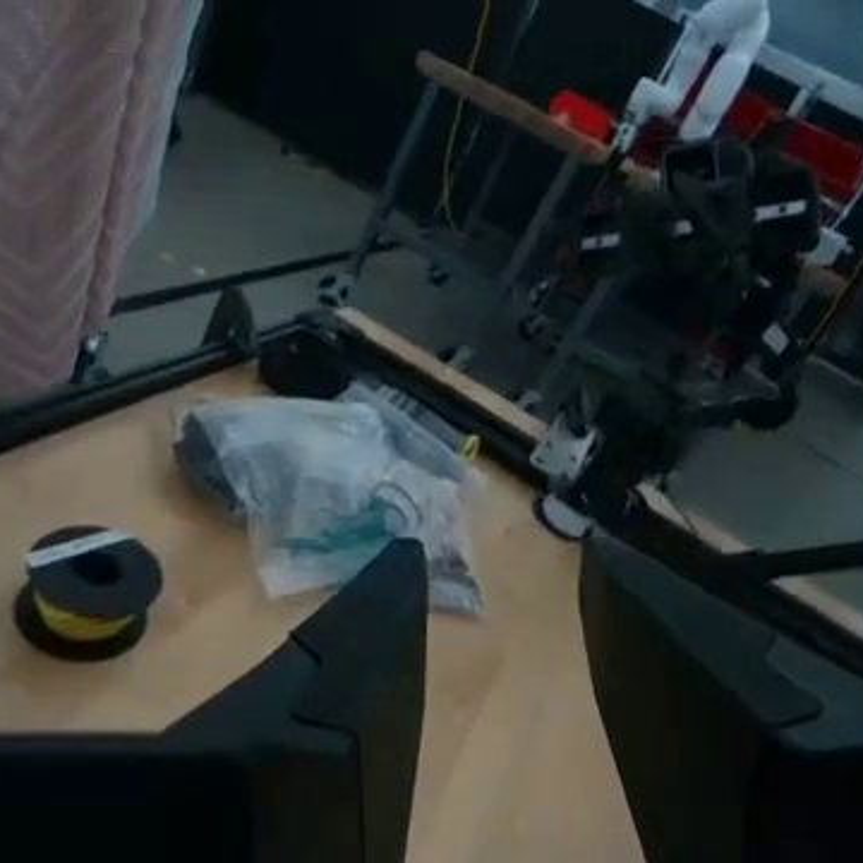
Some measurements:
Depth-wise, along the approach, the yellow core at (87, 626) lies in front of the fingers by 231 mm.
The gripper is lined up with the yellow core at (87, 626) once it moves 185 mm left and 163 mm down.
